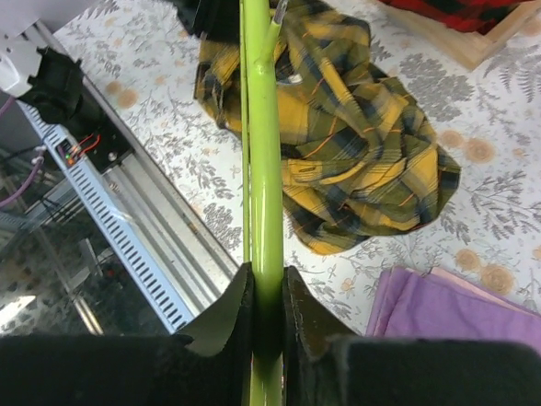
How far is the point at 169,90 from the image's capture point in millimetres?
628

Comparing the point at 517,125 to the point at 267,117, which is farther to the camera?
the point at 517,125

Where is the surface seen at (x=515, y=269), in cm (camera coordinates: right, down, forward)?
(31.7, 8.6, 46.2)

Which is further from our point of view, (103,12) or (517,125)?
(103,12)

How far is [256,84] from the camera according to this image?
14.2cm

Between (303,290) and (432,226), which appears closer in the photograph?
(303,290)

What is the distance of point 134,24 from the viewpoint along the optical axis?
2.264 ft

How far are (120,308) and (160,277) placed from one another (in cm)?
7.3

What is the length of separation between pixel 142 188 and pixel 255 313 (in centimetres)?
50.0

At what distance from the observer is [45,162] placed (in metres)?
0.62

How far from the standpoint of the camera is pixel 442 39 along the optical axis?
1.830 ft

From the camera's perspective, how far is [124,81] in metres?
0.65

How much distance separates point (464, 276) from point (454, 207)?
3.72 inches

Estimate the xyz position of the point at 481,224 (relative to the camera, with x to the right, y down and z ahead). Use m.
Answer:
(0.286, 0.029, 0.485)

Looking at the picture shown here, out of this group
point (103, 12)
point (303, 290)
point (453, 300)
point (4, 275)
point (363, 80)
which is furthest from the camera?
point (103, 12)

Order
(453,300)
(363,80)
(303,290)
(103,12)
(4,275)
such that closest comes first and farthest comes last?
(303,290) < (453,300) < (363,80) < (4,275) < (103,12)

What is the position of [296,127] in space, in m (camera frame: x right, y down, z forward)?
(0.033, -0.096, 0.462)

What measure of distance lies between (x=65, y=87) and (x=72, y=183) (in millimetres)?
165

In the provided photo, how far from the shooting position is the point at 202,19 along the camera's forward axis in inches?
14.55

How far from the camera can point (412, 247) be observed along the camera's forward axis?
1.605 ft

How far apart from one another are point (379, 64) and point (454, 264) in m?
0.33

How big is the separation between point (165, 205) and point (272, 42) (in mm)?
456

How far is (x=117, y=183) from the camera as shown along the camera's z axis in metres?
0.58
